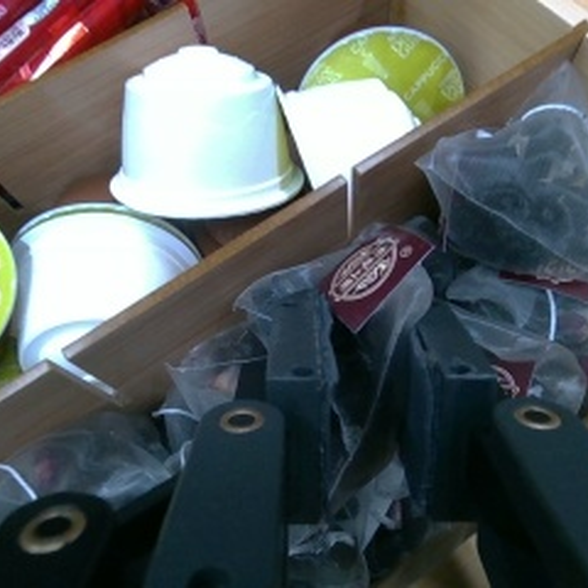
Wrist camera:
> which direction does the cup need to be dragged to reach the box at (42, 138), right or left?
Left
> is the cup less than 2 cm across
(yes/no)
No
